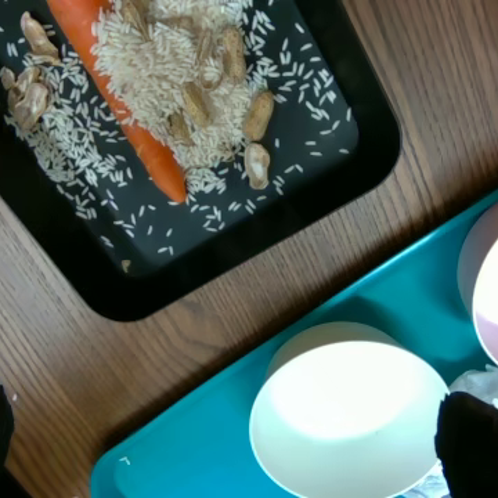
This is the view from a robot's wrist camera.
By how much, and which way, is the carrot off to the side of the gripper (mm)? Answer in a sentence.
Answer:
To be in line with the carrot, the fingertips should slide 70 mm to the left.
How much reach is still needed along the approach axis to get level with the white bowl at <345, 410> (mm)? Answer in a sentence.
Answer:
Projected onto the approach axis, the distance from the fingertips to the white bowl at <345, 410> comes to 158 mm.
Before grasping the white bowl at <345, 410>, what lateral and vertical alignment move is needed (mm)? Answer in a sentence.
Answer:
For the TCP to aim directly at the white bowl at <345, 410>, the required in-plane correction is 83 mm to the right and 162 mm down.
Estimate how far from the lens the carrot is. (in mm) Answer in a sentence.
Answer:
Relative to the camera, the carrot sits at a depth of 208 mm.
